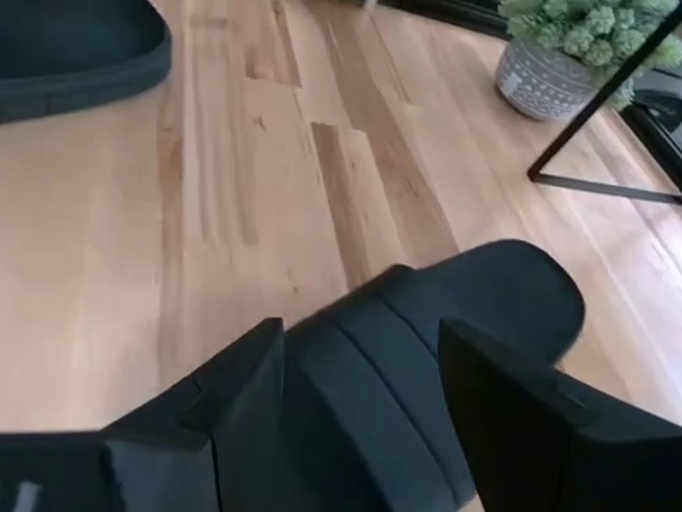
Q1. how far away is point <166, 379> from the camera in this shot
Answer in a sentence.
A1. Point <166, 379> sits about 0.192 meters away.

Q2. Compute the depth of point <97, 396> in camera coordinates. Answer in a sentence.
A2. I'd say 0.178 meters.

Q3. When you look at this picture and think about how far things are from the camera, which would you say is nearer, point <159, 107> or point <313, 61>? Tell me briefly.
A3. Should be point <159, 107>.

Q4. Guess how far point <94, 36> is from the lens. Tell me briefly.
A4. Estimated at 0.261 meters.

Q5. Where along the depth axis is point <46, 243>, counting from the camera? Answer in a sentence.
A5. It's 0.207 meters away.

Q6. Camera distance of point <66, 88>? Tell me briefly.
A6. Depth: 0.240 meters.

